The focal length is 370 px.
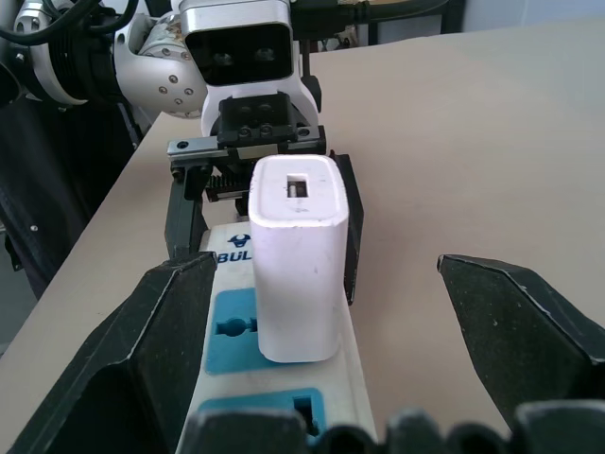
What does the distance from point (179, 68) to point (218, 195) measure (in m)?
0.101

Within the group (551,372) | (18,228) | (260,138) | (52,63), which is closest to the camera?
(551,372)

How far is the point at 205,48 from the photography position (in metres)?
0.145

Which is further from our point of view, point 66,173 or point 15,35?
point 66,173

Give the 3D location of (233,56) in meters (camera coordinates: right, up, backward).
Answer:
(-0.026, 0.070, -0.151)

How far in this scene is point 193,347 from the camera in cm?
8.9

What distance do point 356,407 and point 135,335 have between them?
0.060 m

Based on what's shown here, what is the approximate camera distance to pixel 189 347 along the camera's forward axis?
8.6 centimetres

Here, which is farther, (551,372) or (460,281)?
(460,281)

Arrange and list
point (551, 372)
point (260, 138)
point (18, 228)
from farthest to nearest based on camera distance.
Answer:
point (18, 228), point (260, 138), point (551, 372)

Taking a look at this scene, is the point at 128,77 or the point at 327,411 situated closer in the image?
the point at 327,411

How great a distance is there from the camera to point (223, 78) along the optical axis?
16.4cm

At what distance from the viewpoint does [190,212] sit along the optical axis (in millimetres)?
161

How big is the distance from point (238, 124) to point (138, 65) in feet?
0.396

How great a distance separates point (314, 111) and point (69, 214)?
818 millimetres

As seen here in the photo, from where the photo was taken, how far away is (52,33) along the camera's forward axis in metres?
0.202

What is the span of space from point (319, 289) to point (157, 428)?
0.148 feet

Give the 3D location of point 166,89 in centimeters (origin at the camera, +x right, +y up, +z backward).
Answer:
(-8.9, 9.3, -25.0)

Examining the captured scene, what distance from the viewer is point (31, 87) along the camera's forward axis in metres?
0.254

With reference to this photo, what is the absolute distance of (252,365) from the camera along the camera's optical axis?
0.106 metres

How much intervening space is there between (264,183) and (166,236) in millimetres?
69

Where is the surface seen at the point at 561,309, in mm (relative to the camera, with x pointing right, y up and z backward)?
(47, -15, -66)

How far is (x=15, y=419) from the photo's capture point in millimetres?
141
